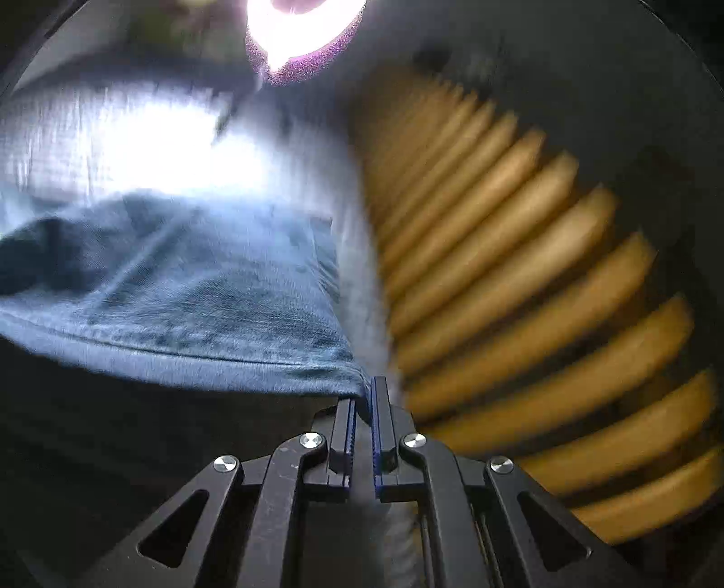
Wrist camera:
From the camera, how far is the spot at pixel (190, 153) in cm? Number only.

31.9

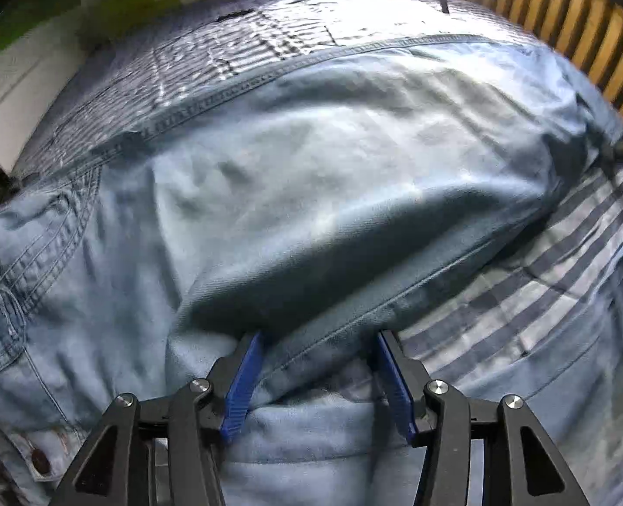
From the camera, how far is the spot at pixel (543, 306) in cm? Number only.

11.3

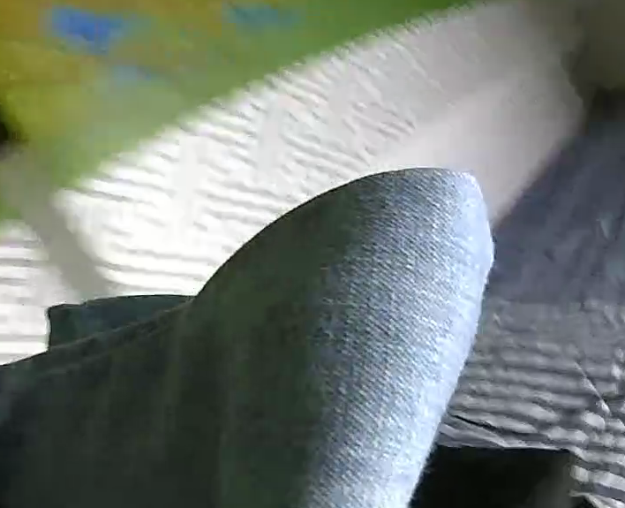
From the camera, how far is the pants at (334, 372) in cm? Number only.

7.5

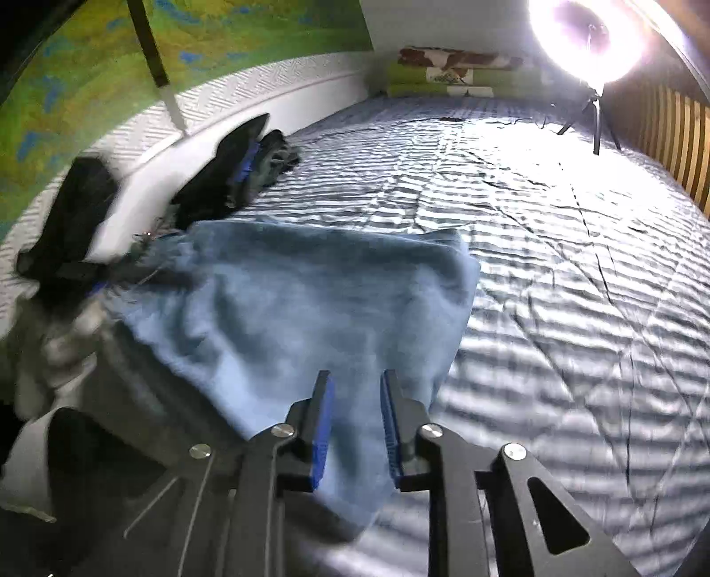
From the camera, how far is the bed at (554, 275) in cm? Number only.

21.1

